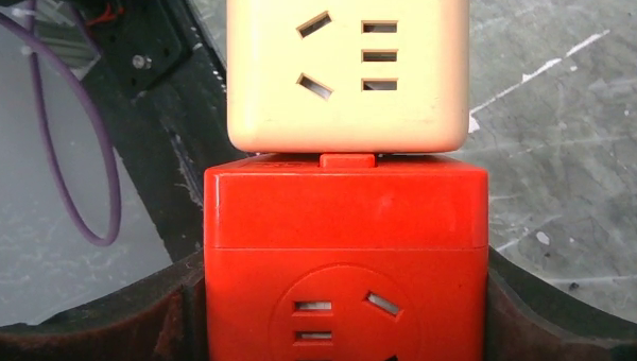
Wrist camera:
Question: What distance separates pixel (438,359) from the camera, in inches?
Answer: Depth: 3.6 in.

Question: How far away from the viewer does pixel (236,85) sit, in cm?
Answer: Maybe 10.3 cm.

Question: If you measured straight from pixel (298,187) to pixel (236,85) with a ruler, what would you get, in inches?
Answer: Approximately 1.1 in.

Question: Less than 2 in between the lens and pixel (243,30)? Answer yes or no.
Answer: No.

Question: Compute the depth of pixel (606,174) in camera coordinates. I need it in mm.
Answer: Around 234 mm.

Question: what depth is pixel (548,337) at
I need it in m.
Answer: Somewhere near 0.060 m.

